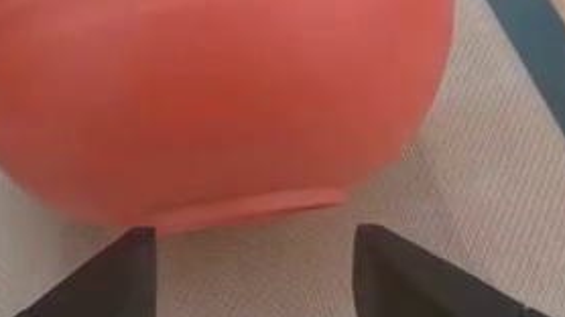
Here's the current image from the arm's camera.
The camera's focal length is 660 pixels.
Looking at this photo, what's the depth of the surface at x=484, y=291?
3.3 inches

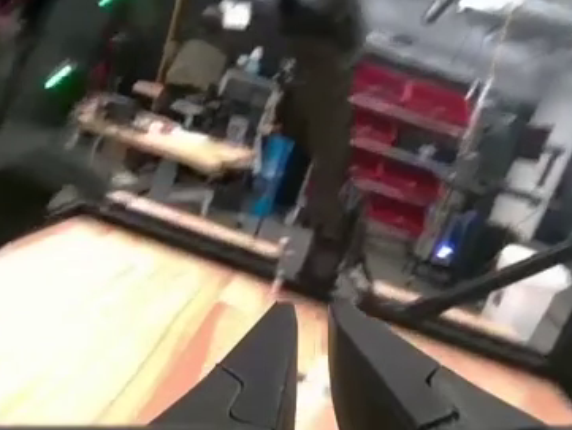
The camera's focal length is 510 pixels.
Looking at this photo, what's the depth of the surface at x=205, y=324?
21.6 inches

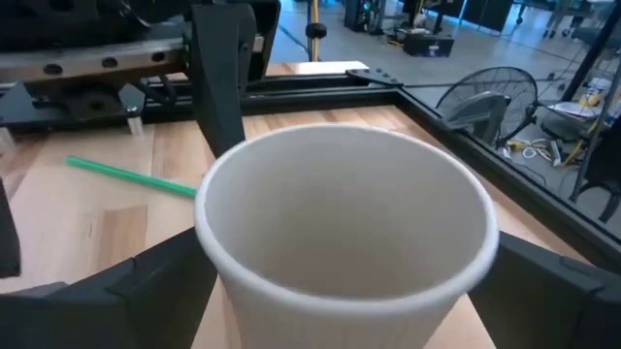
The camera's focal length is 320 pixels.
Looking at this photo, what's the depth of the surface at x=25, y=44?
4.7 inches

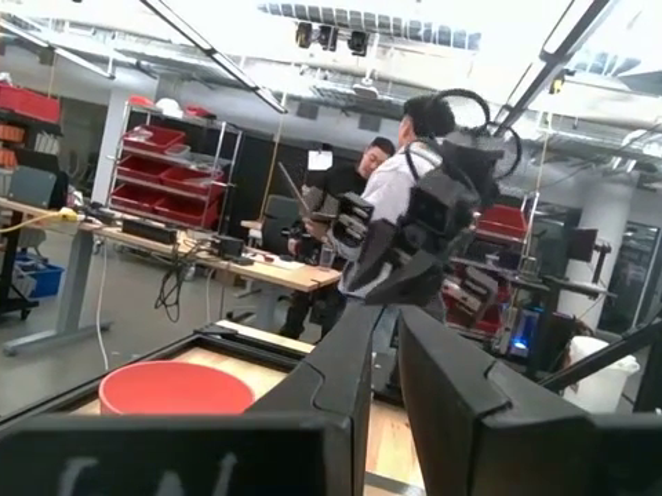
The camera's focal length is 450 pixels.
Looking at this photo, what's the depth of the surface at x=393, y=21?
143.9 inches

